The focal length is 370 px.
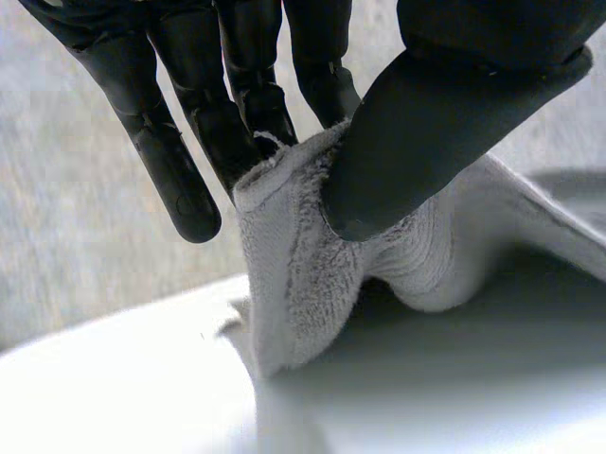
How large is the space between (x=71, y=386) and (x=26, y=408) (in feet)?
0.122

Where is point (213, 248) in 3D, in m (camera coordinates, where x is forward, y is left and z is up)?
(0.570, 0.138, -0.028)

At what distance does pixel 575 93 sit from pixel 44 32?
93.0 centimetres

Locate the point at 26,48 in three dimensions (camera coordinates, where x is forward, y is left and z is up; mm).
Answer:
(473, 357, 233)

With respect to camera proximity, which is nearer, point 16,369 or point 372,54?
point 16,369

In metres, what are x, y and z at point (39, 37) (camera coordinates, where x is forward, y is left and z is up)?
(0.477, 0.342, 0.250)

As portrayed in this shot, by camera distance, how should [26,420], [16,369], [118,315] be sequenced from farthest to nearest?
[118,315], [16,369], [26,420]

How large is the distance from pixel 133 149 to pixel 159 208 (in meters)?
0.089

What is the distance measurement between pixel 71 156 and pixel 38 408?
1.046ft

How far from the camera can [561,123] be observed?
29.49 inches

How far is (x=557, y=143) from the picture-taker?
75.1 centimetres

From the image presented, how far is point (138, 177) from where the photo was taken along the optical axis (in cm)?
52.9

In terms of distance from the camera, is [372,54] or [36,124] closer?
[36,124]

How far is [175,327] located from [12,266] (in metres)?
0.252

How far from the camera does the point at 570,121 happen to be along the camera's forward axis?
0.756 meters

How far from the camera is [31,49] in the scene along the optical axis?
47.6cm

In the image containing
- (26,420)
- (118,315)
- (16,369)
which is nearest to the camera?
(26,420)

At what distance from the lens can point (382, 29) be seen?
2.012 feet

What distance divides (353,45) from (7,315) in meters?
0.645

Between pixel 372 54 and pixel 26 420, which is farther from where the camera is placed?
pixel 372 54

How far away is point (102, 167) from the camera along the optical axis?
514 millimetres

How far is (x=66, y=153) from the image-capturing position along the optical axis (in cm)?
49.9

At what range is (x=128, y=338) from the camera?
44.6 centimetres
